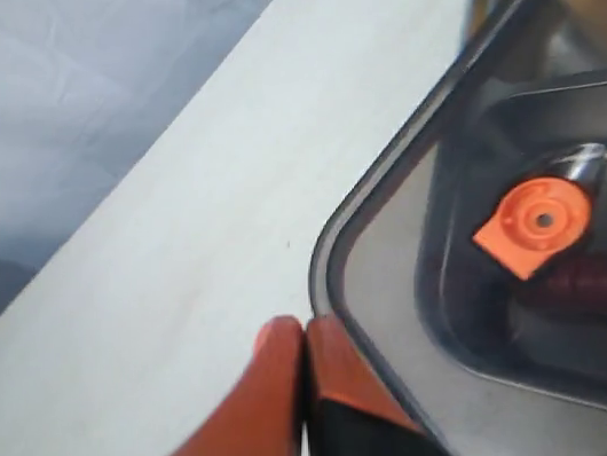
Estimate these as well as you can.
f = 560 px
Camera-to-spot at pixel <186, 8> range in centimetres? about 56.1 centimetres
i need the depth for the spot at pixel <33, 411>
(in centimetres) about 53.4 centimetres
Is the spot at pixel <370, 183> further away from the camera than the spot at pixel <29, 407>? no
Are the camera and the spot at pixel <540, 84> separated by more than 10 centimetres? yes
